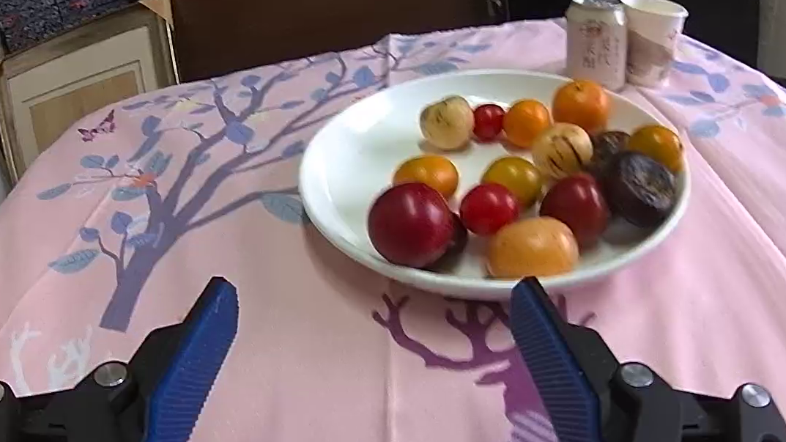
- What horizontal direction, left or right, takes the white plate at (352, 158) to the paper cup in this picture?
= right
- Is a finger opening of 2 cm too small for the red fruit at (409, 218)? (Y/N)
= Y
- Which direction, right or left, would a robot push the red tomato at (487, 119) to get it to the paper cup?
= right
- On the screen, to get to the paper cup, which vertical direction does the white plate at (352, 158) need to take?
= up
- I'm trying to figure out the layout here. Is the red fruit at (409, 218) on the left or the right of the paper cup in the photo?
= left
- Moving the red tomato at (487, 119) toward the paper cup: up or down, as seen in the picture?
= up
